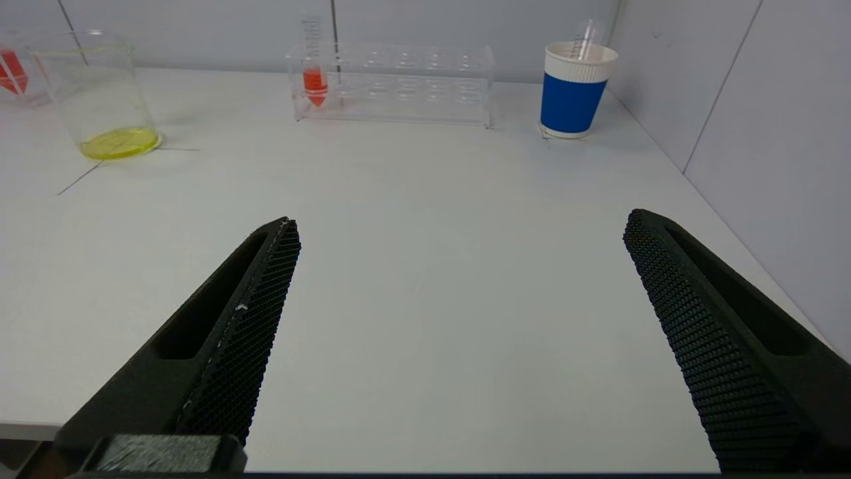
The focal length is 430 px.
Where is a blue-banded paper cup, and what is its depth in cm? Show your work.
Pixel: (574, 77)
Edges: (574, 138), (581, 59)
Apparent size = √((581 − 574)² + (138 − 59)²) = 79 px
Physical size ≈ 8.8 cm
Distance = focal length × physical size ÷ apparent size = 430 × 8.8 ÷ 79 = 47.9 cm
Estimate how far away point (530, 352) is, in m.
0.264
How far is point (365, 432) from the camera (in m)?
0.220
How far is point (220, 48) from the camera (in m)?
0.658
